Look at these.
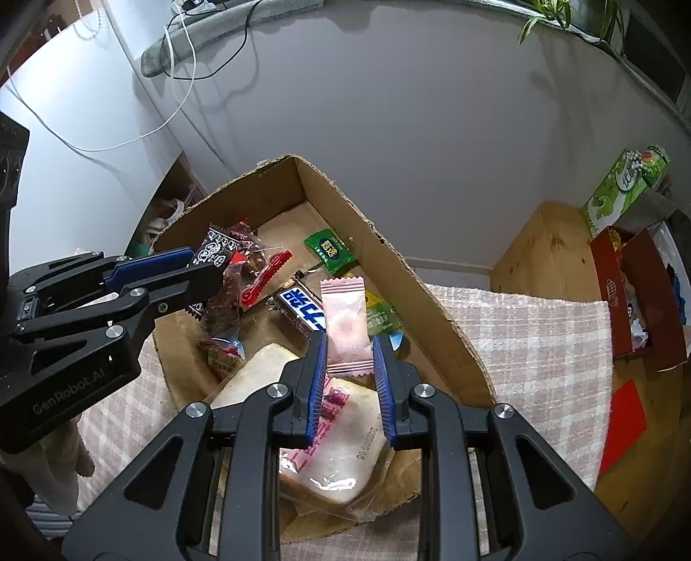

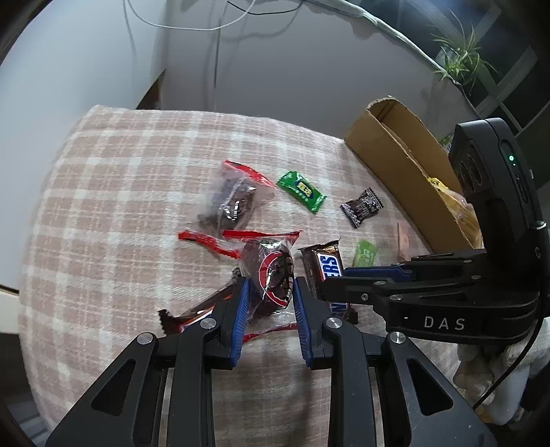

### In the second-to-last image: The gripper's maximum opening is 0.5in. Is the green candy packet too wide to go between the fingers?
Yes

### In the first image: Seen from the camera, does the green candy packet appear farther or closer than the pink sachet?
farther

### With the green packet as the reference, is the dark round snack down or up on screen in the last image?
down

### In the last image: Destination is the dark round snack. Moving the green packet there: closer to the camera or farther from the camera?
closer

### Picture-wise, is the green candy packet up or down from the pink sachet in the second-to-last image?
up

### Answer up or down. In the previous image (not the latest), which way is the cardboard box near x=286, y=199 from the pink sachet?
up

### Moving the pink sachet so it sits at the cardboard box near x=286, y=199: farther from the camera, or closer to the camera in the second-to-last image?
farther

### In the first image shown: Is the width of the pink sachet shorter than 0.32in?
No

